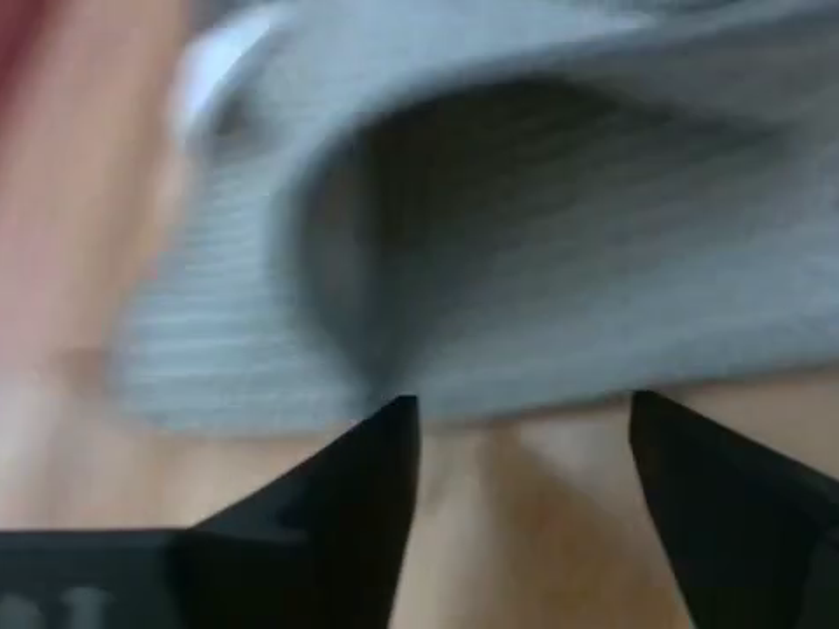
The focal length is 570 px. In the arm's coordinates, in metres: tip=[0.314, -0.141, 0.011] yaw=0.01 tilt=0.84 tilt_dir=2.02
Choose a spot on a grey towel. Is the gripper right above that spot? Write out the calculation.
Grey towel: pixel (556, 201)
Going straight down, the gripper lands at: (548, 432)
Gap right in the picture ≈ 0.008 m
Gap up in the picture ≈ 0.052 m
Picture right, in the arm's axes = (cos(yaw), sin(yaw)) = (cos(0.01), sin(0.01)) = (1.000, 0.010)
Picture up, in the arm's axes = (-sin(yaw), cos(yaw)) = (-0.010, 1.000)
Move = gap right * picture right + gap up * picture up = 0.008 * (1.000, 0.010) + 0.052 * (-0.010, 1.000) = (0.007, 0.052) m
Target = tip + move = (0.314, -0.141) + (0.007, 0.052) = (0.321, -0.089) m
Length of the move = sqrt(0.007^2 + 0.052^2) = 0.052 m
Lined up (within 0.02 m)? 0.052 >= 0.02, so no
